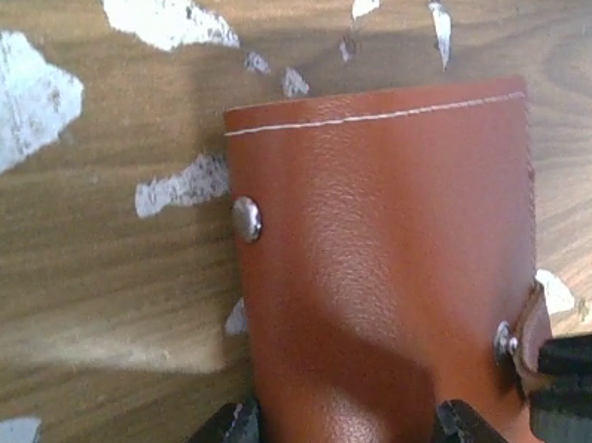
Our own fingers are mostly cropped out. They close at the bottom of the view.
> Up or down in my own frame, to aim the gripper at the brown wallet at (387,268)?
up
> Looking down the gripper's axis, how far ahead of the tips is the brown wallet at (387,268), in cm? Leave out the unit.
0.9
